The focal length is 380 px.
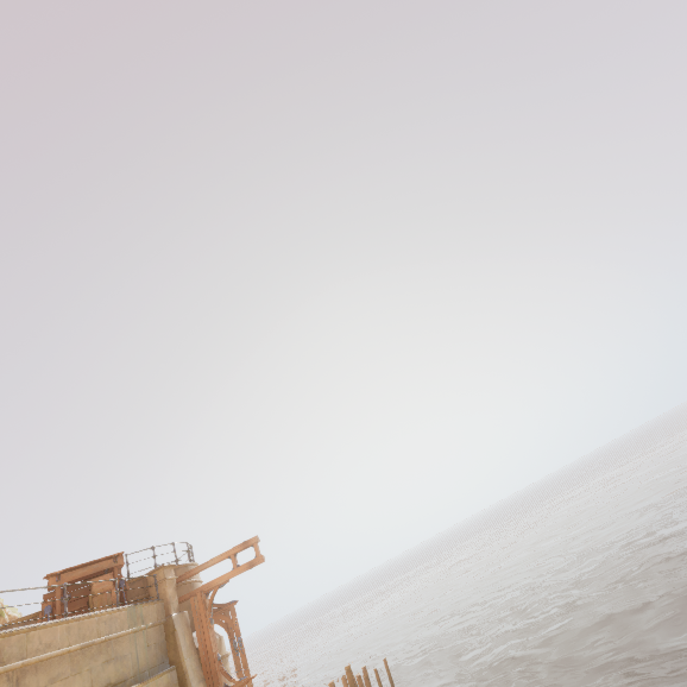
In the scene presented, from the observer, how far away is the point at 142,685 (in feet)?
38.4

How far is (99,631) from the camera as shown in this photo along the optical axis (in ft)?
37.4

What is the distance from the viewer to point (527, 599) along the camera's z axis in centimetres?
2575

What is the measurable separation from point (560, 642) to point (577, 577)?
9.85 meters

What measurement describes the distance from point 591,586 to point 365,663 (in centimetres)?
2103

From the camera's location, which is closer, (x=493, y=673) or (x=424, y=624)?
(x=493, y=673)

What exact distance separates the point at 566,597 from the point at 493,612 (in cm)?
687

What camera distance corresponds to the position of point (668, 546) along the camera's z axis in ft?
69.7

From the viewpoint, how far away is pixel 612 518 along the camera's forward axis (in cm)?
3640

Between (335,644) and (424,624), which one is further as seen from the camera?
(335,644)

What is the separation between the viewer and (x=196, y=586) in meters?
16.9

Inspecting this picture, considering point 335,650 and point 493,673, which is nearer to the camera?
point 493,673

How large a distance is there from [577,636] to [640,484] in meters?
42.4

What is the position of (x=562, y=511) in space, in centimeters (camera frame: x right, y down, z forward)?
(3692, 2807, 6303)

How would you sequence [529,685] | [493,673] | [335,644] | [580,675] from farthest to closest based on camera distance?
1. [335,644]
2. [493,673]
3. [529,685]
4. [580,675]

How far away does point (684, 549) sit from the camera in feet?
64.0

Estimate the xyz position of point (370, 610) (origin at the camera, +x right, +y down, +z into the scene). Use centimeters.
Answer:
(523, 4957, 7169)

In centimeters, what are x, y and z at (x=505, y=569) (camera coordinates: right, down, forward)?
(1723, 2381, 4001)

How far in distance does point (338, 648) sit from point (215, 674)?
43026 mm

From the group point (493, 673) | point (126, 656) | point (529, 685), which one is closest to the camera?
point (126, 656)

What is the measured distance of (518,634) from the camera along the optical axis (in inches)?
807

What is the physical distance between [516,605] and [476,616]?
4267mm

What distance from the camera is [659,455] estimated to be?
68.3 meters
